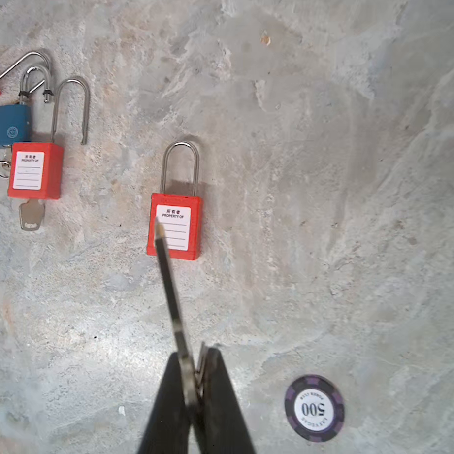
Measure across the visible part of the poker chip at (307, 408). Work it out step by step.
Physical size ≈ 4.1 cm
Edges: (284, 408), (344, 408)
Size in the image = 344 - 284 = 60 px
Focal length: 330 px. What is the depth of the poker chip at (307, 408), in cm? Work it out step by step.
Depth = focal length * physical size / size in the image = 330 * 4.1 / 60 = 22.5 cm
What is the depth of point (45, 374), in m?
0.286
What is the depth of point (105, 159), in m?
0.294
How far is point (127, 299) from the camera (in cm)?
27.7
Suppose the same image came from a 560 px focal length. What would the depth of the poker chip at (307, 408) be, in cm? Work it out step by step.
Depth = focal length * physical size / size in the image = 560 * 4.1 / 60 = 38.3 cm
